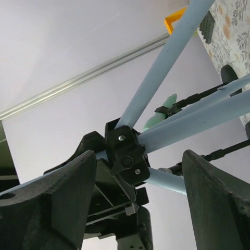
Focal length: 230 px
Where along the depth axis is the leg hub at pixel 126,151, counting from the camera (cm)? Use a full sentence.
The distance from the camera to the leg hub at pixel 126,151 is 19.0 centimeters.
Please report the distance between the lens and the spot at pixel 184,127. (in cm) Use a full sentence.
The distance from the camera to the spot at pixel 184,127 is 19.1 centimeters.
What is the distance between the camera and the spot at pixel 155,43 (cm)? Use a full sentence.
The z-distance from the camera to the spot at pixel 155,43 is 89.8 centimeters.
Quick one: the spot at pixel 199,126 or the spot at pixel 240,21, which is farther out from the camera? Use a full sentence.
Of the spot at pixel 240,21 and the spot at pixel 199,126, the one farther from the camera is the spot at pixel 240,21.
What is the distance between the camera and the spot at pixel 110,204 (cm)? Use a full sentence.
The distance from the camera to the spot at pixel 110,204 is 23.6 centimeters.
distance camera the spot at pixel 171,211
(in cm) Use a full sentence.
The estimated depth of the spot at pixel 171,211 from the camera is 78.5 centimeters.
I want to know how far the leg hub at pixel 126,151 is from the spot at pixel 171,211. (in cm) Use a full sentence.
The actual distance between the leg hub at pixel 126,151 and the spot at pixel 171,211 is close to 67.9 centimeters.
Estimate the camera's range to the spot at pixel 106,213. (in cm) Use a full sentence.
In this image, the depth of the spot at pixel 106,213 is roughly 24.8 centimeters.
